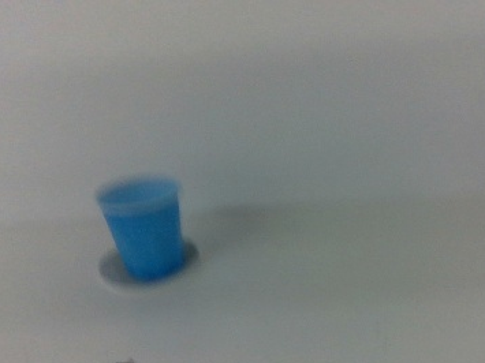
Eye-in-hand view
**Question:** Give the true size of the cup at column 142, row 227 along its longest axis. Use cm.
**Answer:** 9.3 cm

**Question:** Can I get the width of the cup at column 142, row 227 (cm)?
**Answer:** 5.8 cm

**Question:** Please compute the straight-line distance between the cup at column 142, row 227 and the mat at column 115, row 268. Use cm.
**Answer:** 8.3 cm

